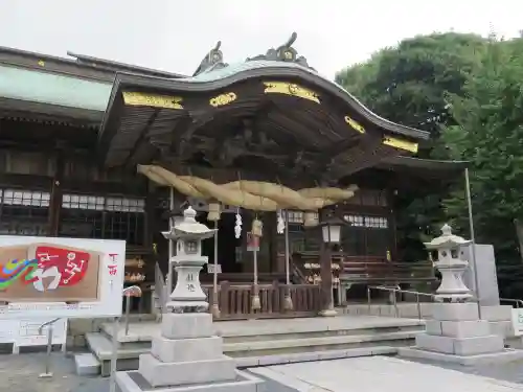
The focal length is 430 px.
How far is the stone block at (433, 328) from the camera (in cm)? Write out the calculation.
Endpoints: (424, 329), (441, 329)
Physical span ~ 29.8 cm
Span in pixels = 441 - 424 = 17 px
Depth = focal length * physical span / span in pixels = 430 * 29.8 / 17 = 753.8 cm
